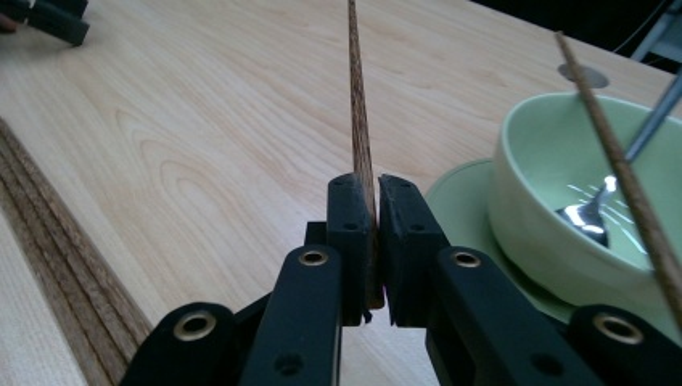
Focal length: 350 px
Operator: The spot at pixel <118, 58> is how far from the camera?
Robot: 323mm.
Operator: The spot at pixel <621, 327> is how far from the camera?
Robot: 57mm.
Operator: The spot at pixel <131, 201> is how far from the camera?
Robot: 211mm.
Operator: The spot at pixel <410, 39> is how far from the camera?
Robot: 388mm.
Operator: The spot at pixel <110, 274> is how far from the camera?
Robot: 178mm.
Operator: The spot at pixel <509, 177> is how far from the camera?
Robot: 151mm.
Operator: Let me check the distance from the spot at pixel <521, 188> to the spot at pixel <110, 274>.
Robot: 200mm.
